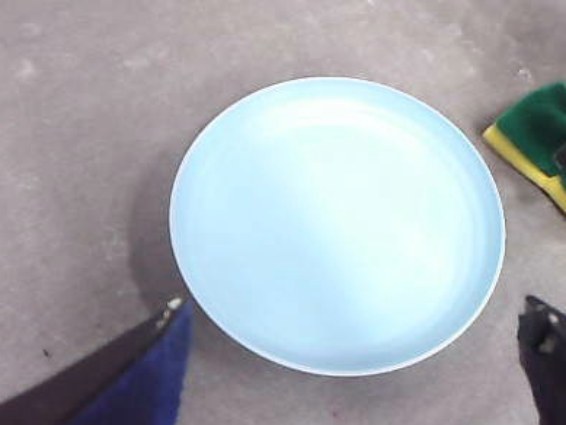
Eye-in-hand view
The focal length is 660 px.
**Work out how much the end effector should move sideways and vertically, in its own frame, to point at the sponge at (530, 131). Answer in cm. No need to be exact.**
The gripper should go 12 centimetres right and 5 centimetres down.

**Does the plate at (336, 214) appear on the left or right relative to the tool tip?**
Left, judging by the image.

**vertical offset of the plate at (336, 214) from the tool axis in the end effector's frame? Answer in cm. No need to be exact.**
The up/down offset of the plate at (336, 214) from the tool axis, in the gripper's own frame, is 9 centimetres down.

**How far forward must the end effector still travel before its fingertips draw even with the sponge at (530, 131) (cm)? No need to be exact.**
It's 32 centimetres.

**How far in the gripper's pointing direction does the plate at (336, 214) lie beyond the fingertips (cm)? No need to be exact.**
Close to 27 centimetres.

